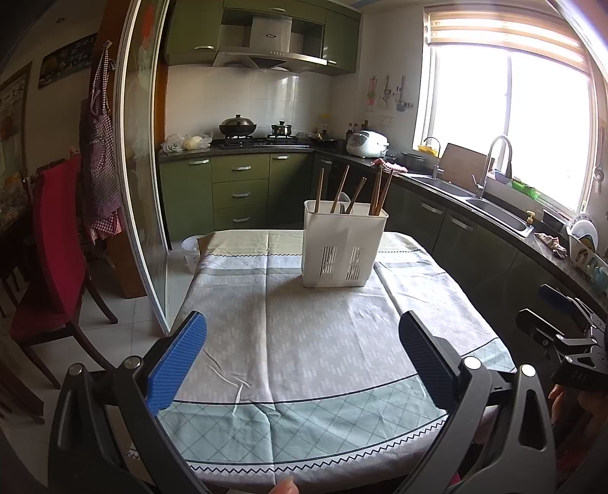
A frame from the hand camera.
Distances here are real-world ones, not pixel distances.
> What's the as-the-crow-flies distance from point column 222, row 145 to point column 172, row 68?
Around 3.2 ft.
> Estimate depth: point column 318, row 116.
7.3 ft or so.
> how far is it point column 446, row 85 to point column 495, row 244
It comes to 4.5 ft.
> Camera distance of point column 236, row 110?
6.1 ft or so.
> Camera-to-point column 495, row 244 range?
Point column 495, row 244 sits about 2.3 ft away.
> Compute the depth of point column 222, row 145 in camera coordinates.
Depth: 5.7 ft.
